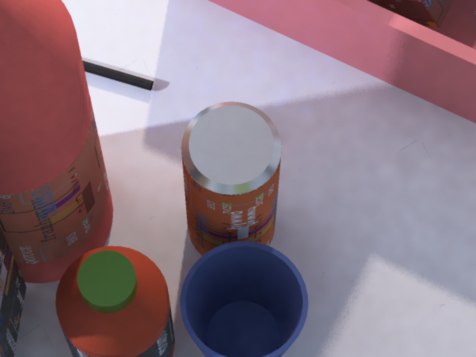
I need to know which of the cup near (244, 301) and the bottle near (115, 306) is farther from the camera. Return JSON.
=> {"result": "cup"}
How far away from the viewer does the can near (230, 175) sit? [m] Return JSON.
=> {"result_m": 0.800}
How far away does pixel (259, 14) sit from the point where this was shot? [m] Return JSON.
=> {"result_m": 0.967}
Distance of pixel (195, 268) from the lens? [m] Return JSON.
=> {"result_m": 0.842}
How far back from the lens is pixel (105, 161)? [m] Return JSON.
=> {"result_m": 0.946}
